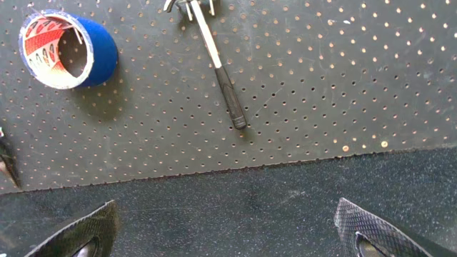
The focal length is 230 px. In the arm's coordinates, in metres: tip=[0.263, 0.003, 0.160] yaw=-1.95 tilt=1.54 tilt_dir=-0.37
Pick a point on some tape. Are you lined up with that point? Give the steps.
Tape: at (46, 25)
Spot straight below the gripper: below the picture
Offset right in the picture ≈ -0.207 m
Offset up in the picture ≈ 0.225 m
Picture right, in the arm's axes = (cos(yaw), sin(yaw)) = (cos(-1.95), sin(-1.95)) = (-0.370, -0.929)
Picture up, in the arm's axes = (-sin(yaw), cos(yaw)) = (0.929, -0.370)
Move = offset right * picture right + offset up * picture up = -0.207 * (-0.370, -0.929) + 0.225 * (0.929, -0.370) = (0.286, 0.109) m
Goal = tip + move = (0.263, 0.003) + (0.286, 0.109) = (0.549, 0.112) m
Distance to move = sqrt(0.286^2 + 0.109^2) = 0.306 m
Lined up (within 0.02 m)? 0.306 >= 0.02, so no
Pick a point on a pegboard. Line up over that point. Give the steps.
Pegboard: at (340, 63)
Spot straight below the gripper: below the picture
Offset right in the picture ≈ 0.134 m
Offset up in the picture ≈ 0.225 m
Picture right, in the arm's axes = (cos(yaw), sin(yaw)) = (cos(-1.95), sin(-1.95)) = (-0.370, -0.929)
Picture up, in the arm's axes = (-sin(yaw), cos(yaw)) = (0.929, -0.370)
Move = offset right * picture right + offset up * picture up = 0.134 * (-0.370, -0.929) + 0.225 * (0.929, -0.370) = (0.159, -0.208) m
Goal = tip + move = (0.263, 0.003) + (0.159, -0.208) = (0.422, -0.205) m
Distance to move = sqrt(0.159^2 + (-0.208)^2) = 0.262 m
Lined up before moving (within 0.02 m)? 0.262 >= 0.02, so no
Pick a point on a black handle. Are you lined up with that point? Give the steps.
Black handle: at (238, 120)
Spot straight below the gripper: below the picture
Offset right in the picture ≈ -0.002 m
Offset up in the picture ≈ 0.218 m
Picture right, in the arm's axes = (cos(yaw), sin(yaw)) = (cos(-1.95), sin(-1.95)) = (-0.370, -0.929)
Picture up, in the arm's axes = (-sin(yaw), cos(yaw)) = (0.929, -0.370)
Move = offset right * picture right + offset up * picture up = -0.002 * (-0.370, -0.929) + 0.218 * (0.929, -0.370) = (0.203, -0.079) m
Goal = tip + move = (0.263, 0.003) + (0.203, -0.079) = (0.466, -0.076) m
Distance to move = sqrt(0.203^2 + (-0.079)^2) = 0.218 m
Lined up (within 0.02 m)? 0.218 >= 0.02, so no
